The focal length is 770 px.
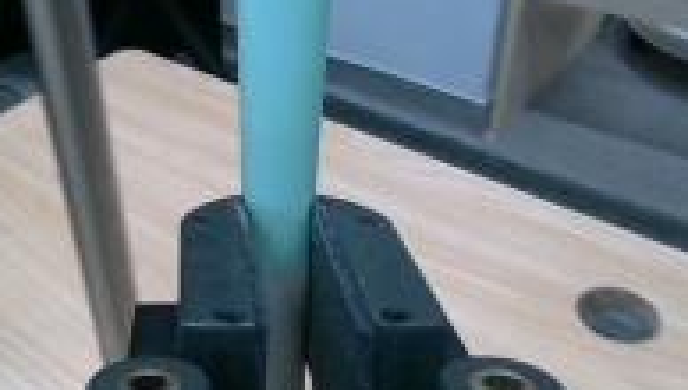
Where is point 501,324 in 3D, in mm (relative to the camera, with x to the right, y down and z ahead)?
(99, 84, 518)

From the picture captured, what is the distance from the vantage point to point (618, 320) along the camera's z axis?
525 millimetres

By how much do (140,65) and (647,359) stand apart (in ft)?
1.787

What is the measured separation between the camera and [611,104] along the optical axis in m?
1.848

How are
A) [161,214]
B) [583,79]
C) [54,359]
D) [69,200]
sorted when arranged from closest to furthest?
[69,200], [54,359], [161,214], [583,79]

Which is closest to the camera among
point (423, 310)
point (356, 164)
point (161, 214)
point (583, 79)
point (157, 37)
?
point (423, 310)

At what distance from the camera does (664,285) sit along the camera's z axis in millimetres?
552

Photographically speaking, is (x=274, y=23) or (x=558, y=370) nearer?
(x=274, y=23)

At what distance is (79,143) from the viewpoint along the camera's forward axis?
239 millimetres

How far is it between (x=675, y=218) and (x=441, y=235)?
3.549 feet

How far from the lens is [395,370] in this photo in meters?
0.077

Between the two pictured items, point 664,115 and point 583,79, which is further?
point 583,79

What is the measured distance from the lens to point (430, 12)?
1.683 m

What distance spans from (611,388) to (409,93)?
1.365 metres

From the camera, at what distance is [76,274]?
53.7cm

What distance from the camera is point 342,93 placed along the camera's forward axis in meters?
1.875

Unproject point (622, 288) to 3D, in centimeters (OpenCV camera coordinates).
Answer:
(18.1, 6.3, 54.9)

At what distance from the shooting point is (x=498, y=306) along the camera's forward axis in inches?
20.85

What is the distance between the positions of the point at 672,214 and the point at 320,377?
5.142ft

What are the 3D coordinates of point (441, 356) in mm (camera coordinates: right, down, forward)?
(9, 16, 78)

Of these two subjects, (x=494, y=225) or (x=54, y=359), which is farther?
(x=494, y=225)

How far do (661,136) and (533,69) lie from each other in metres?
0.294

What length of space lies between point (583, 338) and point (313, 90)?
457 millimetres
